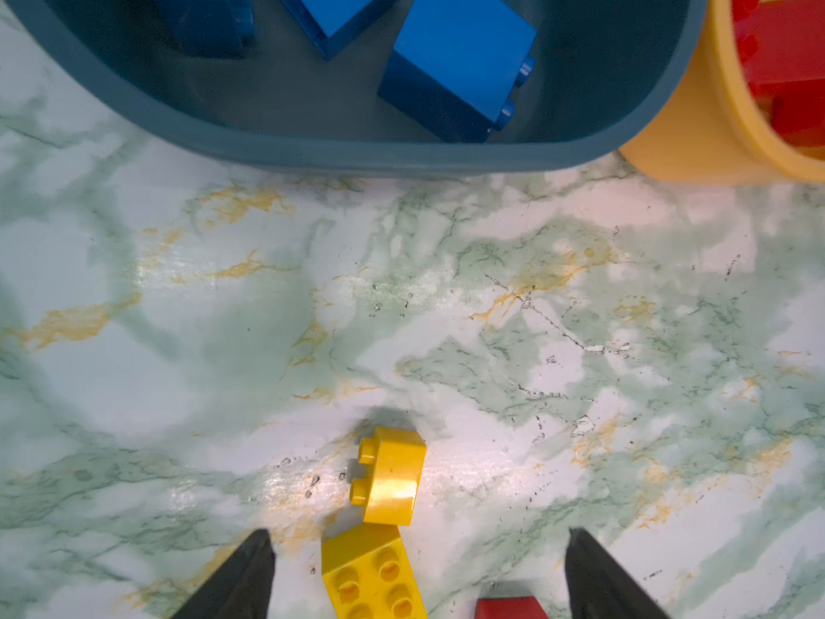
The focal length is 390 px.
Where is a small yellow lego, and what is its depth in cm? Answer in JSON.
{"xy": [367, 572], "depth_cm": 15.1}
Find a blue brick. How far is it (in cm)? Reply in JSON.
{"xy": [460, 59], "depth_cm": 12.5}
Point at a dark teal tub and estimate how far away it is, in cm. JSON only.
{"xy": [282, 110], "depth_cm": 14.0}
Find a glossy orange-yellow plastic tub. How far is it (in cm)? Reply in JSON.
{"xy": [709, 139], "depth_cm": 13.4}
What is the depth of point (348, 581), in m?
0.145
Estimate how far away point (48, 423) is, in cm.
13.5
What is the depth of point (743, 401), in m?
0.219
